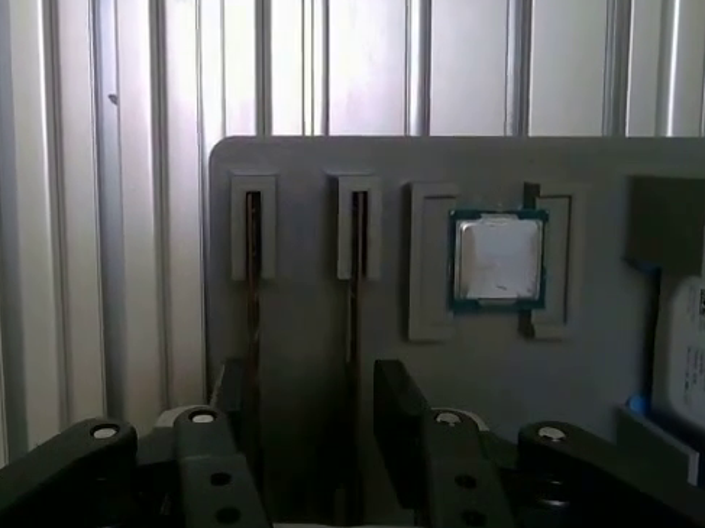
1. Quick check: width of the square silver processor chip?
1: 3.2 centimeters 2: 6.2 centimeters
1
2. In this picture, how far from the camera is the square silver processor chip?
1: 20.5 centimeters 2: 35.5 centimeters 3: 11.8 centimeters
1
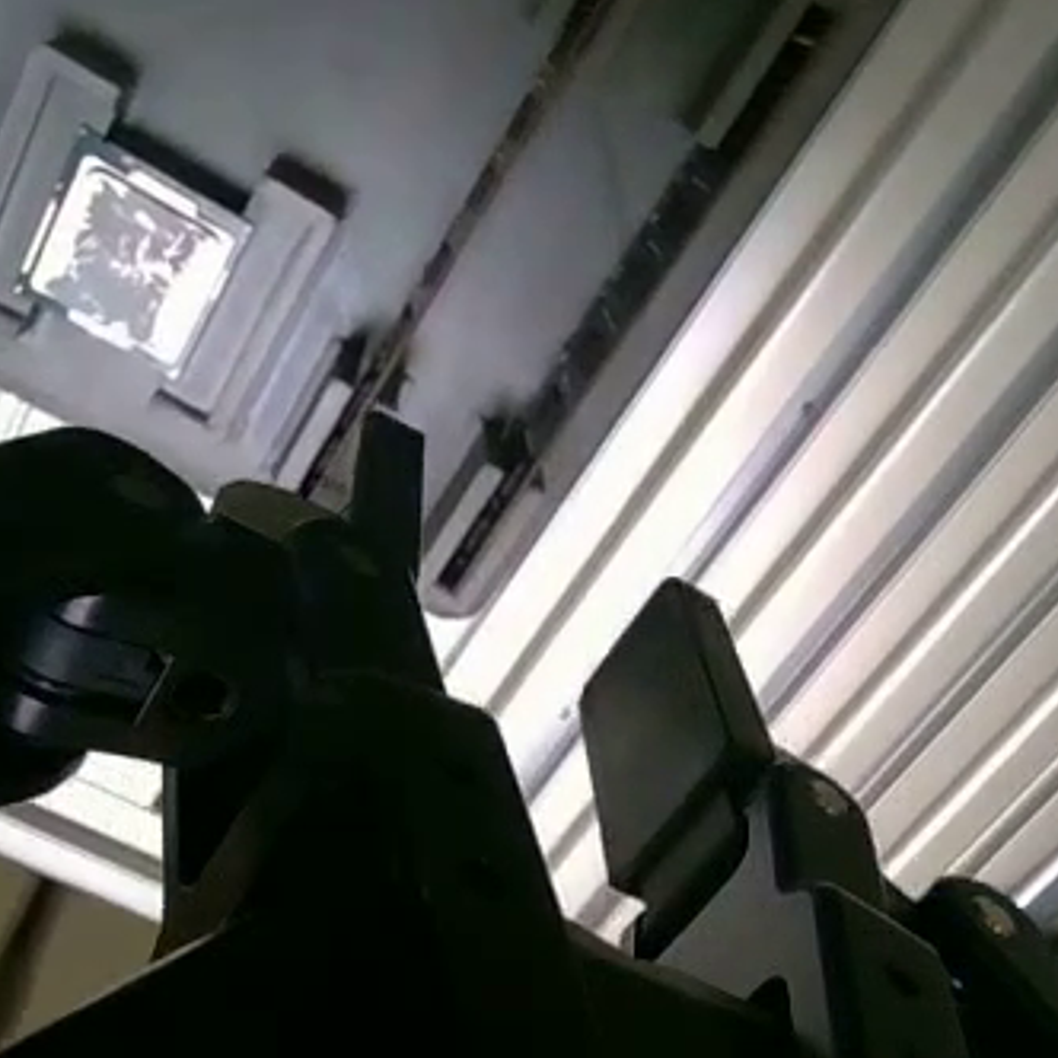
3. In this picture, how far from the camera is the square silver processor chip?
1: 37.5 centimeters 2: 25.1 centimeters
2
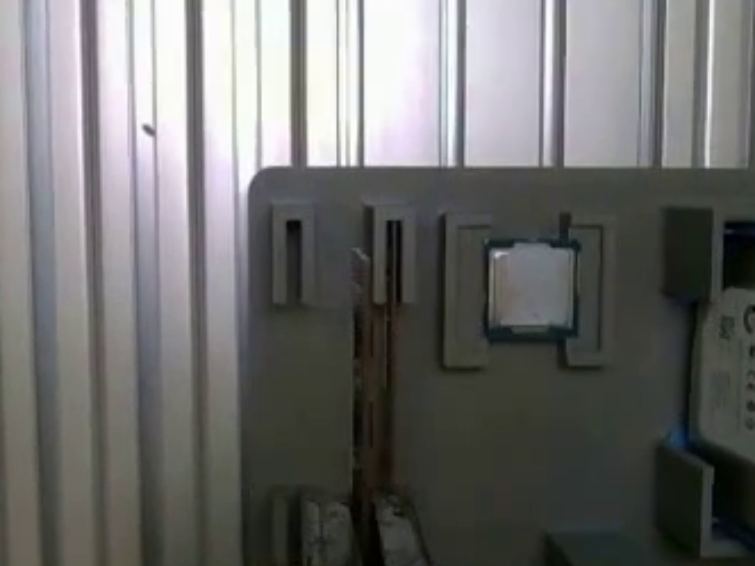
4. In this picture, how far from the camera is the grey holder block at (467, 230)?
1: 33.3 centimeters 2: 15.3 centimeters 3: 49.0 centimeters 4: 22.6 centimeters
1
